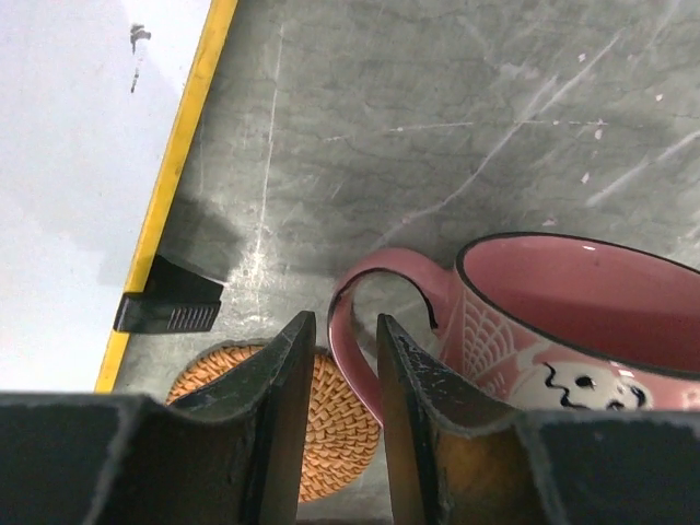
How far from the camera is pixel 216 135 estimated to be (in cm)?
14.5

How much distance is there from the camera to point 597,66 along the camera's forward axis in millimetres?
142

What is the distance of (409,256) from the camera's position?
0.15 meters

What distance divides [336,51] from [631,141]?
0.363 ft

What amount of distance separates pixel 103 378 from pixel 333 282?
0.09 m

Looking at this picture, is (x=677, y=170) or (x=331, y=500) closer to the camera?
(x=677, y=170)

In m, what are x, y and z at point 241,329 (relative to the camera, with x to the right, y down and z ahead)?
(-0.045, 0.027, 0.178)

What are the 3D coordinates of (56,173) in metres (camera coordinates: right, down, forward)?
(-0.074, -0.023, 0.107)

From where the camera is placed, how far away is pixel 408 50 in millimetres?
137

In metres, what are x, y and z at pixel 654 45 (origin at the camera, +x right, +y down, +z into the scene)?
(0.101, -0.073, 0.141)

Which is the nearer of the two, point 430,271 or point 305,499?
point 430,271

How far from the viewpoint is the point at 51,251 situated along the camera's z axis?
0.12m

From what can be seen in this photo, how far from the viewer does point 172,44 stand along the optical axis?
0.346ft

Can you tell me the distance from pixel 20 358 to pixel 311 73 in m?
0.13

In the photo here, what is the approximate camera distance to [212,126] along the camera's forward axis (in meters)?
0.14

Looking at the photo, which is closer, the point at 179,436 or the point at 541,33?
the point at 179,436

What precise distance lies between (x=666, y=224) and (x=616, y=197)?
2.7 centimetres

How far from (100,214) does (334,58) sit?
8.5cm

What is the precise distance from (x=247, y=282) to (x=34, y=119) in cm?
8.8

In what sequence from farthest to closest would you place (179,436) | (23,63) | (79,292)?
1. (79,292)
2. (23,63)
3. (179,436)

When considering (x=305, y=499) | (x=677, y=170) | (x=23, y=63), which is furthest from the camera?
(x=305, y=499)

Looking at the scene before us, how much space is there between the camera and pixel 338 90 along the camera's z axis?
0.14 meters

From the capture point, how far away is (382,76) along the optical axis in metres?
0.14
